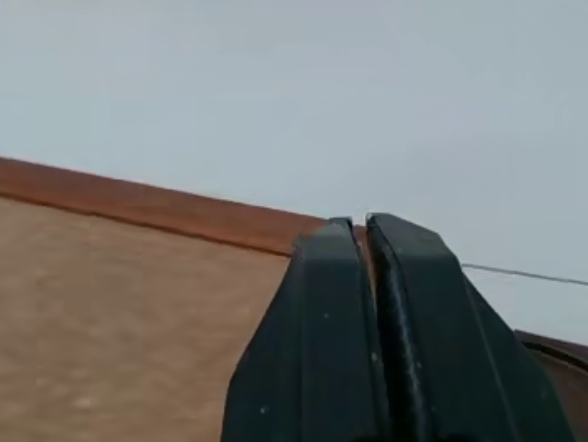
From the lens, point (442, 409) is about 6.2 cm away.
A straight line from point (175, 309) to point (372, 336) would be 12.0 cm long.
The z-distance from the camera to point (248, 201) is 23.0 cm.
Looking at point (372, 336) and point (92, 411), what sits nearer the lens is point (372, 336).
Measured from the camera, point (431, 248) is 8.2 cm away.
Seen from the camera, point (175, 309) lies at a depth of 18.1 cm.
By my estimate, point (205, 306) is 18.2 cm from the camera.
